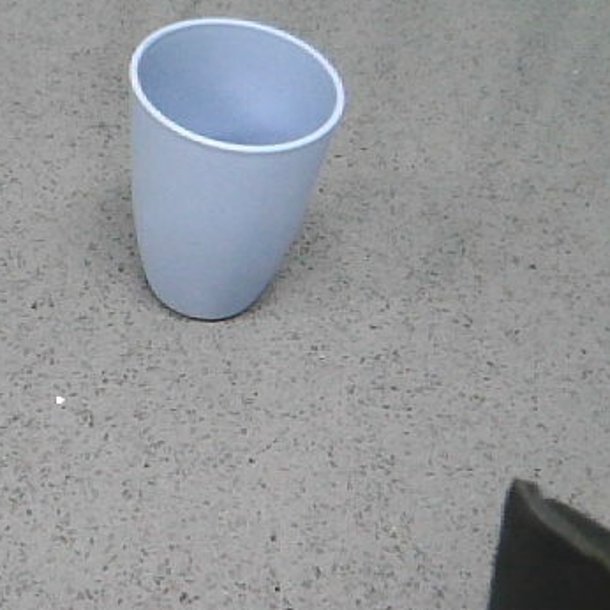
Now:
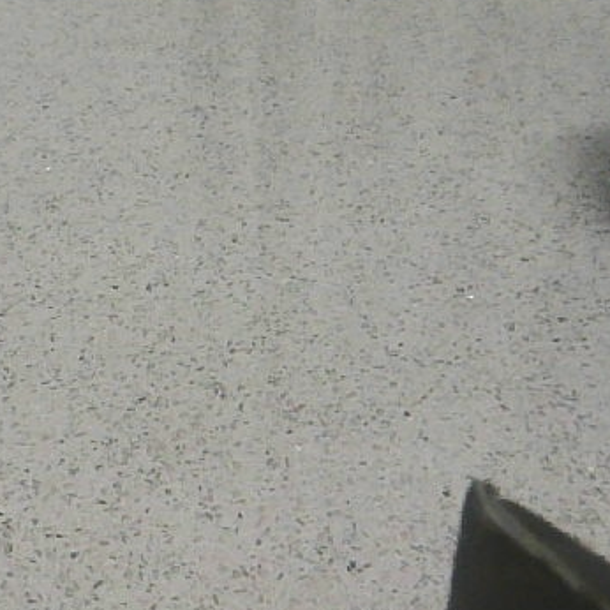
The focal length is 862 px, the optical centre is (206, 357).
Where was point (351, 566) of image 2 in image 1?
[183, 597]
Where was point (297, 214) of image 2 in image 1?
hidden
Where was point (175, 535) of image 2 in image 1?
[30, 554]
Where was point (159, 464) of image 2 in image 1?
[24, 484]
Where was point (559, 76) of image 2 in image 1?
[433, 150]
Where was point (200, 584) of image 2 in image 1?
[47, 603]
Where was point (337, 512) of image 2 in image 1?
[178, 546]
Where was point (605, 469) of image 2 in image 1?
[406, 530]
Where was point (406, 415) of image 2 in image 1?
[250, 461]
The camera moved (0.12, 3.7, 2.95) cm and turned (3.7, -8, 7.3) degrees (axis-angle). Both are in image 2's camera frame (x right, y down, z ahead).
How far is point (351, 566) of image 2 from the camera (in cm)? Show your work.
Match in image 1: (183, 597)
Lens distortion: small
Corrected for the turn = (183, 597) rotated by (-3.7, 8, -7.3) degrees = (340, 654)
Shift in y = 654 - 566 = 88 px
Pixels from centre = 654 - 357 = 297 px
Depth = (focal length × move down - pixels from centre × move ahead) / shift = (862 × 3.7 - 297 × 2.95) / 88 = (3189.4 - 876.15) / 88 = 2313.25 / 88 = 26.3 cm
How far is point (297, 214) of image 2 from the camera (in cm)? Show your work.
Match in image 1: hidden, so can't triangulate
Depth ≈ 37.4 cm
